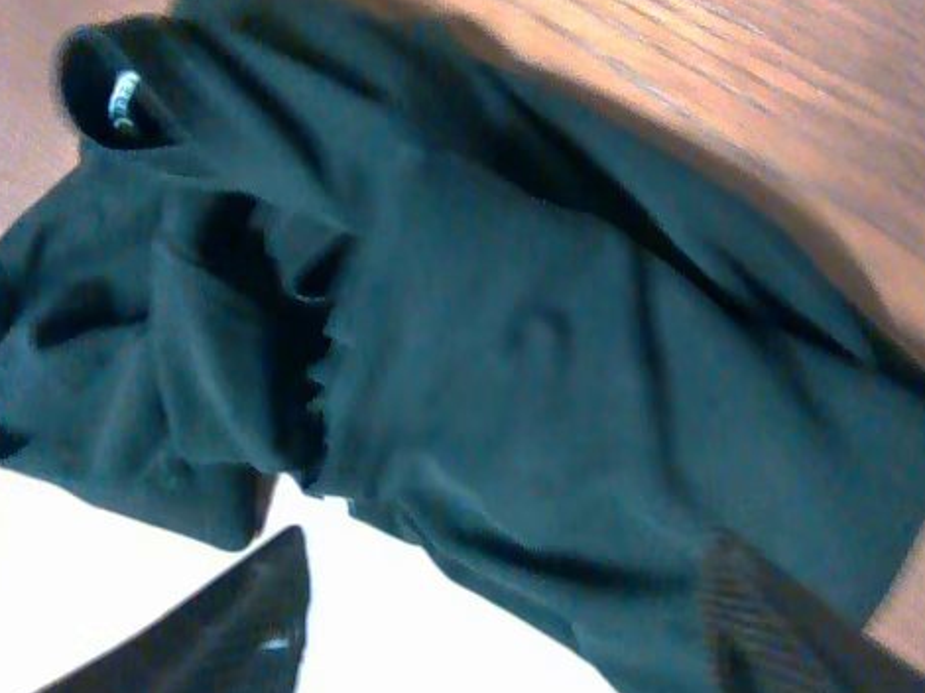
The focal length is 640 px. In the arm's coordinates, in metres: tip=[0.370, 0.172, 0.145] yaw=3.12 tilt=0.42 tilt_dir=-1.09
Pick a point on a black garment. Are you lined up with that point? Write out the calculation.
Black garment: pixel (581, 382)
Where the gripper would land: (587, 422)
Gap right in the picture ≈ -0.002 m
Gap up in the picture ≈ 0.014 m
Picture right, in the arm's axes = (cos(yaw), sin(yaw)) = (cos(3.12), sin(3.12)) = (-1.000, 0.022)
Picture up, in the arm's axes = (-sin(yaw), cos(yaw)) = (-0.022, -1.000)
Move = gap right × picture right + gap up × picture up = -0.002 × (-1.000, 0.022) + 0.014 × (-0.022, -1.000) = (0.002, -0.014) m
Target = tip + move = (0.370, 0.172) + (0.002, -0.014) = (0.372, 0.158) m
Distance to move = √(0.002² + (-0.014)²) = 0.014 m
Lined up (within 0.02 m)? 0.014 < 0.02, so yes
